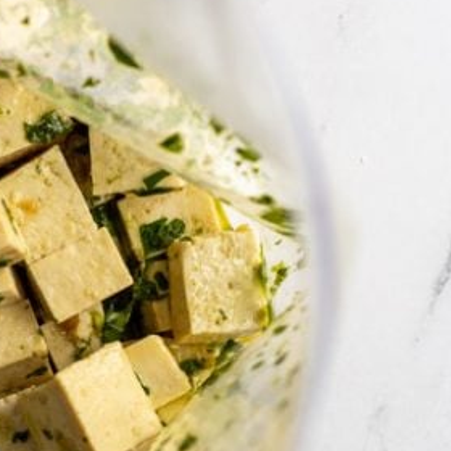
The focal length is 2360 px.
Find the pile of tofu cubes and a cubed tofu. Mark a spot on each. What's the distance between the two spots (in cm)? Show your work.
Pile of tofu cubes: at (7, 339), depth ≈ 45.7 cm
Cubed tofu: at (89, 411), depth ≈ 43.9 cm
Difference across the image ≈ 2.0 cm
Depth difference = 45.7 - 43.9 = 1.8 cm
Distance = √(difference across the image² + depth difference²) = √(2.0² + 1.8²) = 2.7 cm
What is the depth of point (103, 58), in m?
0.44
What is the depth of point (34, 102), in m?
0.46
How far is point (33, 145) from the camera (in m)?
0.46
